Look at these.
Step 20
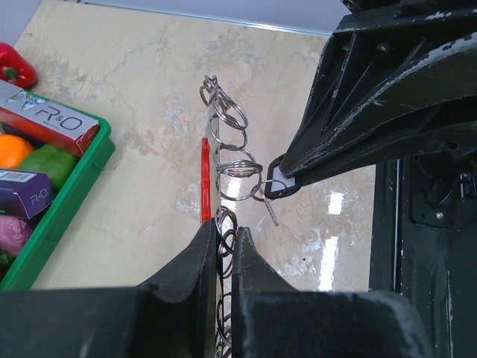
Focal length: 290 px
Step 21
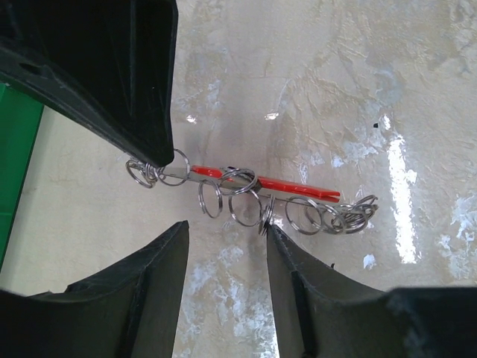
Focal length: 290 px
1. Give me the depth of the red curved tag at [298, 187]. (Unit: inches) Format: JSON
{"value_in": 8.7}
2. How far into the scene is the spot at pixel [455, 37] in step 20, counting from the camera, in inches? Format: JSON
{"value_in": 3.5}
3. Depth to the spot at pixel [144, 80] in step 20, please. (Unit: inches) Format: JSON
{"value_in": 20.8}
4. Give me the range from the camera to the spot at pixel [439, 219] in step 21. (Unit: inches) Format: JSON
{"value_in": 7.9}
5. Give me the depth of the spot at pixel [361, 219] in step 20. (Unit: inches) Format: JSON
{"value_in": 16.9}
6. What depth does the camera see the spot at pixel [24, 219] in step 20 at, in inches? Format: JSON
{"value_in": 14.5}
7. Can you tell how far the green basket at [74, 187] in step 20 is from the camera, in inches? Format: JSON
{"value_in": 15.6}
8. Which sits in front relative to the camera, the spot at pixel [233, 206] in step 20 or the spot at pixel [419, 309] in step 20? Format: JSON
{"value": "spot at pixel [419, 309] in step 20"}
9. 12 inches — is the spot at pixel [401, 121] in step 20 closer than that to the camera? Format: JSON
{"value": true}
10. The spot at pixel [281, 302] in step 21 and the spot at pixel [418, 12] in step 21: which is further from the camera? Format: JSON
{"value": "spot at pixel [418, 12] in step 21"}
